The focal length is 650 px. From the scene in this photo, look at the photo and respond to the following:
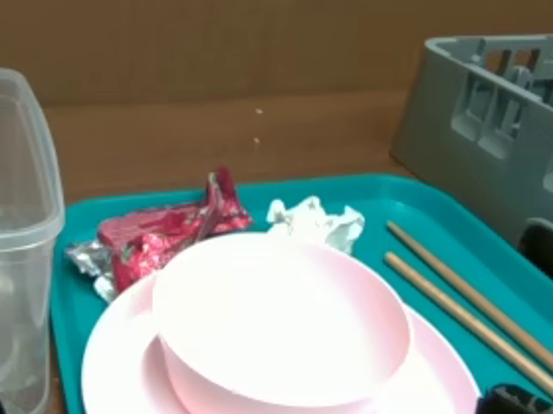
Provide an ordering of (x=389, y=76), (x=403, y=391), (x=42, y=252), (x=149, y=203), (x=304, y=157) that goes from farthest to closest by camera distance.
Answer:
1. (x=389, y=76)
2. (x=304, y=157)
3. (x=149, y=203)
4. (x=403, y=391)
5. (x=42, y=252)

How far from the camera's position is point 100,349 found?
0.308 m

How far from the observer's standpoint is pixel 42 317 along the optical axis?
0.895 feet

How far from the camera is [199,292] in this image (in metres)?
0.335

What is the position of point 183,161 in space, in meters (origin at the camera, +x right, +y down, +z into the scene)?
(-0.079, -0.038, 0.533)

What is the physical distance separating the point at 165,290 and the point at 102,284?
0.234 ft

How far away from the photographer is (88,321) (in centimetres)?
35.1

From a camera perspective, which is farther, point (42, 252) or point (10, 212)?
point (10, 212)

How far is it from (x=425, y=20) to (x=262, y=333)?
0.490 metres

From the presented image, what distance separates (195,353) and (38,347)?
7.7cm

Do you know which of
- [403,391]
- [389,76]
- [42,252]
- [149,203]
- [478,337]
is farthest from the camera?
[389,76]

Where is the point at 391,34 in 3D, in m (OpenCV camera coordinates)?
(0.120, -0.185, 0.710)

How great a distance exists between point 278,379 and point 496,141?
0.901 feet

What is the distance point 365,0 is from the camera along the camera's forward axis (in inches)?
26.58

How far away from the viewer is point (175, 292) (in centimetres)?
31.9

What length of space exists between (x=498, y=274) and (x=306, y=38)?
1.072ft

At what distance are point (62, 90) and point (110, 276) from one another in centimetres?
29.2

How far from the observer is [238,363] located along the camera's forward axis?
323mm

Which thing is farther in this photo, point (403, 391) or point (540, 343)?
point (540, 343)

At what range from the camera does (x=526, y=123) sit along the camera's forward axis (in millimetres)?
473

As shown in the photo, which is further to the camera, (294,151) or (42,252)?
(294,151)

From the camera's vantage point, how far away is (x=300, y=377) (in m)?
0.321

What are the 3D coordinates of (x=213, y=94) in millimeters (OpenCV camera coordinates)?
(-66, -116, 657)
